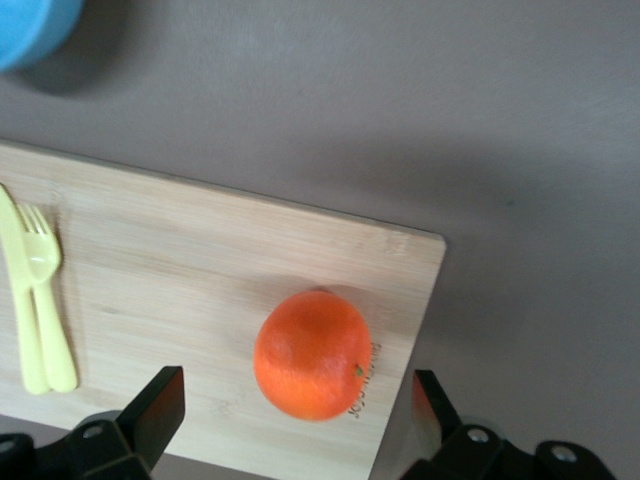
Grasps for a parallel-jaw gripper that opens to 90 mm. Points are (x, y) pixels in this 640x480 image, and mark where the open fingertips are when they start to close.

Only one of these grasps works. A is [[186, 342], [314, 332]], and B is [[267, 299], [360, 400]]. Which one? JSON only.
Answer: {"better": "B", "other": "finger_hits_object"}

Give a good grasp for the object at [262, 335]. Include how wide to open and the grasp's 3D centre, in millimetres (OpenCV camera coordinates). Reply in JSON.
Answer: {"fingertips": [[240, 337], [385, 364]], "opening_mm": 90, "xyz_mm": [-6, 65, 236]}

